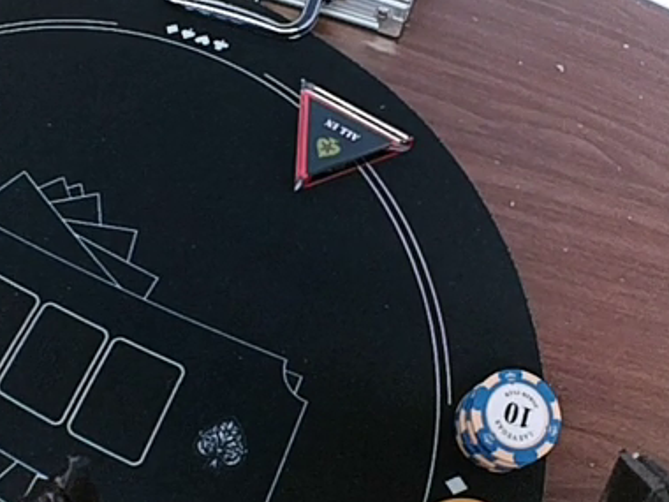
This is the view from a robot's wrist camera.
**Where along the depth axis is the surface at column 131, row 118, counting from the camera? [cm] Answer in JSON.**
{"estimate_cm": 29.3}

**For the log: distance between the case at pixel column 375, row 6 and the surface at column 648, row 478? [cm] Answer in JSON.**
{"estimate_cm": 32.3}

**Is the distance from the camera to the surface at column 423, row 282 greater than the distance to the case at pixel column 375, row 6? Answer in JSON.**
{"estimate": false}

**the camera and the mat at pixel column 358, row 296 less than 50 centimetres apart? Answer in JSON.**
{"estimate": true}

